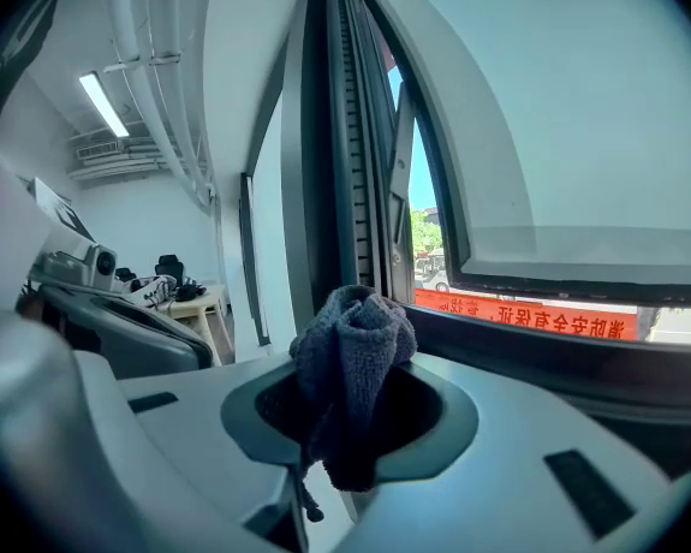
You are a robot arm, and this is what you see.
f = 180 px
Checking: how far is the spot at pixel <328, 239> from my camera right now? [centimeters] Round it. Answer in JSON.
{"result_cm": 16}
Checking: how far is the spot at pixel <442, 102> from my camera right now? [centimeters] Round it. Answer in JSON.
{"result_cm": 18}
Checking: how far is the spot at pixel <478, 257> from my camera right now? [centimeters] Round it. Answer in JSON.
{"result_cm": 22}
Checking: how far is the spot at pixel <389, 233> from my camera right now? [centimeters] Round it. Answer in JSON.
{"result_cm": 15}
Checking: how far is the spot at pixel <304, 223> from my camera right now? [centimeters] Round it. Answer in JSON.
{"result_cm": 15}
